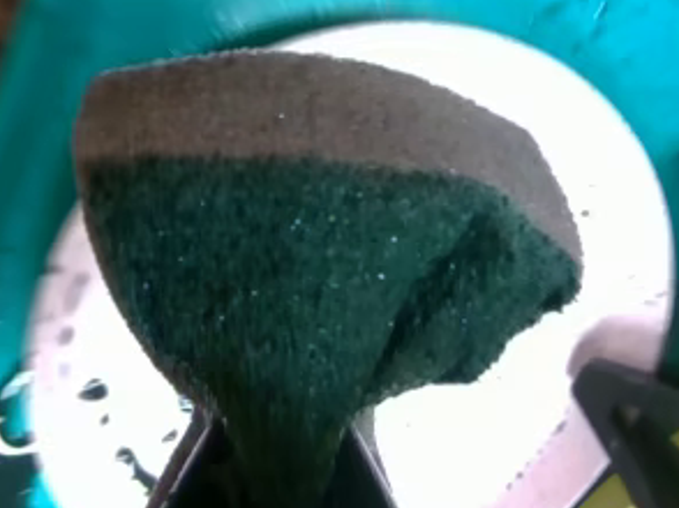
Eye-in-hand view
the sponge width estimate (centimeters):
5
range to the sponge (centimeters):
8
